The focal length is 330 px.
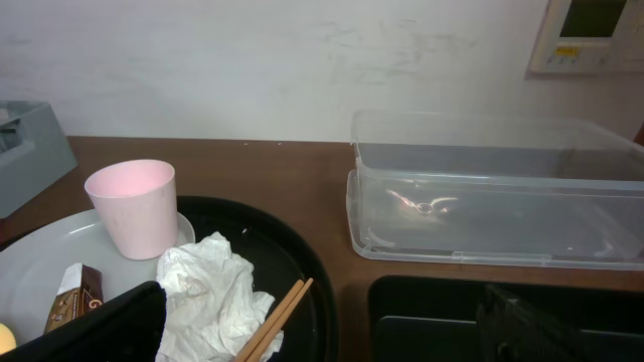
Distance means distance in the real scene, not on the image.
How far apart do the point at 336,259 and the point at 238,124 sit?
14.72 inches

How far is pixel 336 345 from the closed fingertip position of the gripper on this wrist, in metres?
0.172

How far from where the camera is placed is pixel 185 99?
0.599m

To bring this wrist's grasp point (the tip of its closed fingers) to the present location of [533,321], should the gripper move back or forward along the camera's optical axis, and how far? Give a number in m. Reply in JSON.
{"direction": "back", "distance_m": 0.024}

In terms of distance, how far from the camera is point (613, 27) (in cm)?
50.6

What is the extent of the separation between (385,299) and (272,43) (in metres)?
0.450

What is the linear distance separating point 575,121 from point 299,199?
38.6 centimetres

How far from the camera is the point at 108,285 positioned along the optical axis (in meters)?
0.304

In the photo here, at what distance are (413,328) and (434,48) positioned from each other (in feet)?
1.480

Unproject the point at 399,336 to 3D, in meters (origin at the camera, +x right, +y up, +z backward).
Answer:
(0.066, -0.128, -0.266)

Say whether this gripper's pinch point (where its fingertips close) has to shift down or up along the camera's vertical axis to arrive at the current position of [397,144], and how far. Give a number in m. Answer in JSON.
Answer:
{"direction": "up", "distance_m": 0.086}

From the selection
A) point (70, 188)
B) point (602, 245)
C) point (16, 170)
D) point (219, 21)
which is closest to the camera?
point (602, 245)

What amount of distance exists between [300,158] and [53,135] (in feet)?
1.236

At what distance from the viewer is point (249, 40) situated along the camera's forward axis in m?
0.546

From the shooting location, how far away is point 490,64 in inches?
21.66

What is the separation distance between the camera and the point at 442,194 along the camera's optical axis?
0.997ft

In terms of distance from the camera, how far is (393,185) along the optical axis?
302mm

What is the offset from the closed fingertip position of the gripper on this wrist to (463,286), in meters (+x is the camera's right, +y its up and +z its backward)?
(0.118, -0.052, -0.170)

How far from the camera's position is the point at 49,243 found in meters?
0.342

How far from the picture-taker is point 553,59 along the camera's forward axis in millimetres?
534

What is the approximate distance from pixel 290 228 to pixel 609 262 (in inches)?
13.36

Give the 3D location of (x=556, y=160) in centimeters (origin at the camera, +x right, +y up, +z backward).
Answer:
(34.1, 2.8, -46.4)

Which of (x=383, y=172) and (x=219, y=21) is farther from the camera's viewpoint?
(x=219, y=21)

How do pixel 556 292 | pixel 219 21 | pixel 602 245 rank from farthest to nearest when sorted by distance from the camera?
pixel 219 21, pixel 602 245, pixel 556 292

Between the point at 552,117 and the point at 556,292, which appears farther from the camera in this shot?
the point at 552,117

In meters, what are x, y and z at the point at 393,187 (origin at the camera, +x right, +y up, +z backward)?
(0.069, -0.007, -0.303)

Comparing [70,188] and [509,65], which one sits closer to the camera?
[70,188]
